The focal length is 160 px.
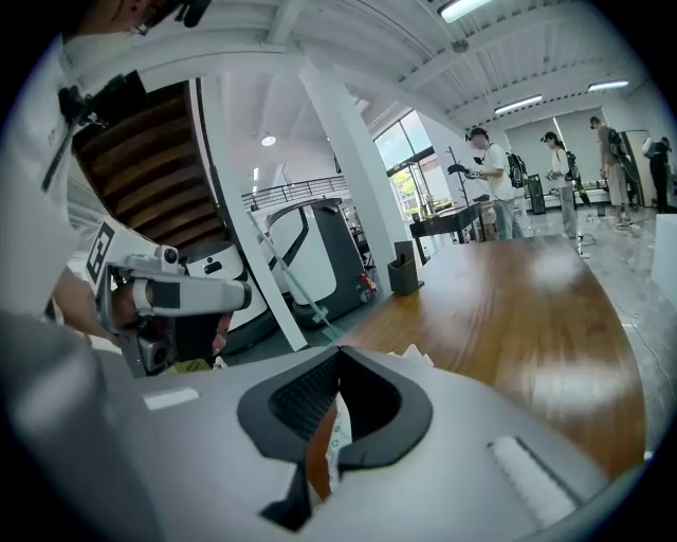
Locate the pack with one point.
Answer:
[334, 436]

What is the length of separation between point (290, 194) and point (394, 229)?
6081 millimetres

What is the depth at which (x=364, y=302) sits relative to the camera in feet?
4.514

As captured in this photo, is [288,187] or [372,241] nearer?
[372,241]

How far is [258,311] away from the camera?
55.61 inches

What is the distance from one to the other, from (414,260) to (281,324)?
0.821 m

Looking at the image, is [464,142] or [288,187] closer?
[464,142]

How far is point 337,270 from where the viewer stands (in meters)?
1.323

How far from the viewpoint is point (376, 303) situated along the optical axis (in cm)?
135.4

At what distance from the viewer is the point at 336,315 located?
1.281 m

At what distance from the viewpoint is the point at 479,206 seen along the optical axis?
55.19 inches

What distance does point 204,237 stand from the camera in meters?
1.849

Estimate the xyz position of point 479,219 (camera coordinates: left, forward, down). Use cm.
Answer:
(-165.4, 149.3, -57.9)

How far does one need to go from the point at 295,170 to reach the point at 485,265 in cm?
672.4

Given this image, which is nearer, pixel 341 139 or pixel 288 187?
pixel 341 139

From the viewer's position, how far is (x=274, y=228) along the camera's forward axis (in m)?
1.223

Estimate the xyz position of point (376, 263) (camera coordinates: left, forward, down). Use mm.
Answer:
(-289, 1262, -44)

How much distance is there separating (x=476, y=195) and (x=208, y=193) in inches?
221.72
